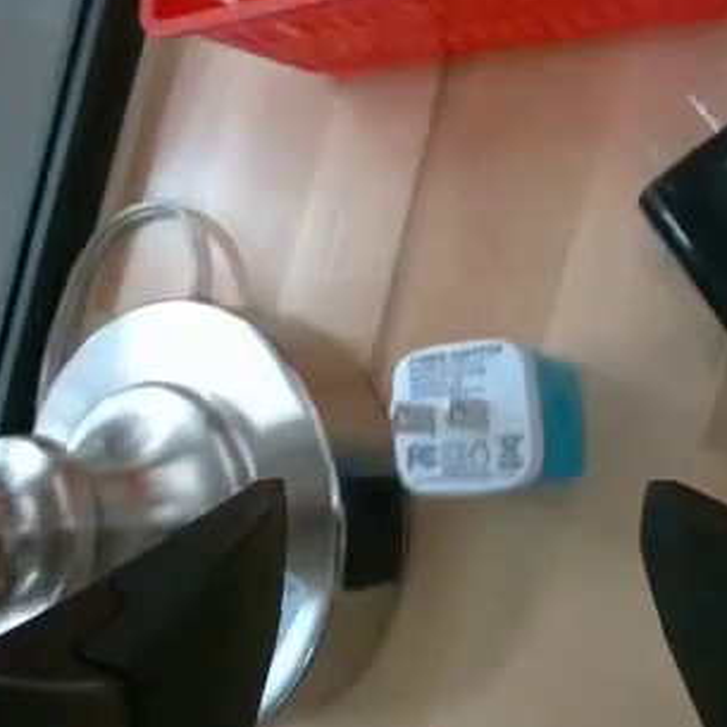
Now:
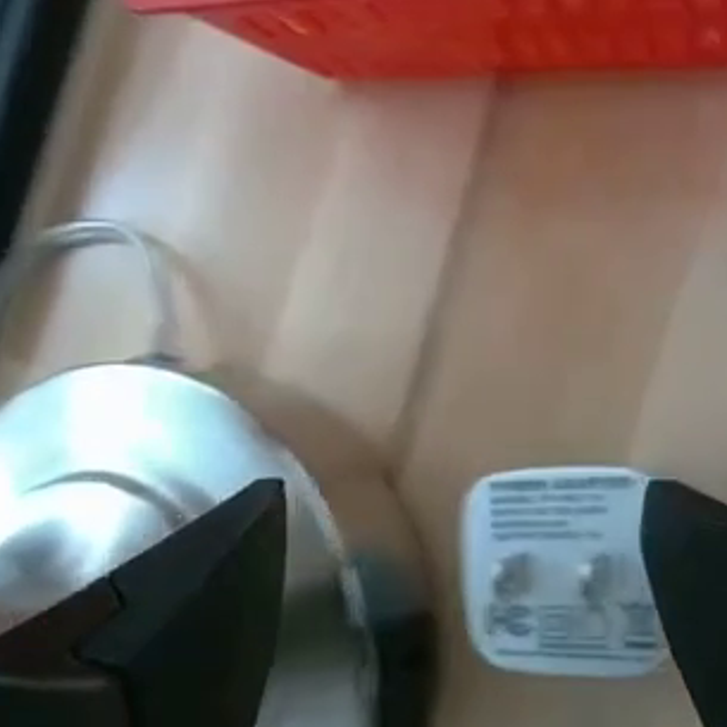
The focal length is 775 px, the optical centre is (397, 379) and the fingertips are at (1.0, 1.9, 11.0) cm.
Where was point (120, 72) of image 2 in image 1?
[167, 84]
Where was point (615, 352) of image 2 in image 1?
[531, 266]
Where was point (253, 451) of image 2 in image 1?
[264, 362]
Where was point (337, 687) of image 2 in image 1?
[321, 550]
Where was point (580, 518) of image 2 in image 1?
[469, 377]
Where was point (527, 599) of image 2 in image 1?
[435, 440]
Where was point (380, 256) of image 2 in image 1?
[361, 209]
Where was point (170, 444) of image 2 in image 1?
[208, 363]
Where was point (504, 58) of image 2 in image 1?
[445, 44]
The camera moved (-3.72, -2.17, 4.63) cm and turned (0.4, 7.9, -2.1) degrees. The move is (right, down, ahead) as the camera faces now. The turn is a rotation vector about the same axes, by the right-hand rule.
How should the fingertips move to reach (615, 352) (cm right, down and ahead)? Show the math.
Match in image 1: (531, 266)
Lens distortion: small
Without the rotation = (531, 266) rotated by (-0.4, -7.9, 2.1) degrees = (427, 276)
Disparity in x = 427 − 615 = -188 px
Pixels from centre = 427 − 397 = 30 px
Depth = (focal length × move right − pixels from centre × move ahead) ÷ disparity = (775 × (-3.72) − 30 × 4.63) ÷ (-188) = (-2883 − 138.9) ÷ (-188) = -3021.9 ÷ (-188) = 16.1 cm
Right of the camera = (x − centre x) × depth ÷ focal length = (615 − 397) × 16.1 ÷ 775 = 4.5 cm
Down from the camera = (y − centre y) × depth ÷ focal length = (352 − 379) × 16.1 ÷ 775 = -0.6 cm
From the fingertips = (right, down, depth) − fingertips = (4.5, -0.6, 16.1) − (1.0, 1.9, 11.0) = (3.5, -2.5, 5.1) cm
Between the fingers? no
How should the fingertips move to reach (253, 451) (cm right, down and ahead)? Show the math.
Match in image 1: (264, 362)
Lens distortion: small
Without the rotation = (264, 362) rotated by (-0.4, -7.9, 2.1) degrees = (151, 360)
Disparity in x = 151 − 253 = -102 px
Pixels from centre = 151 − 397 = -246 px
Depth = (focal length × move right − pixels from centre × move ahead) ÷ disparity = (775 × (-3.72) − (-246) × 4.63) ÷ (-102) = (-2883 − (-1138.98)) ÷ (-102) = -1744.02 ÷ (-102) = 17.1 cm
Right of the camera = (x − centre x) × depth ÷ focal length = (253 − 397) × 17.1 ÷ 775 = -3.2 cm
Down from the camera = (y − centre y) × depth ÷ focal length = (451 − 379) × 17.1 ÷ 775 = 1.6 cm
From the fingertips = (right, down, depth) − fingertips = (-3.2, 1.6, 17.1) − (1.0, 1.9, 11.0) = (-4.2, -0.3, 6.1) cm
Between the fingers? no
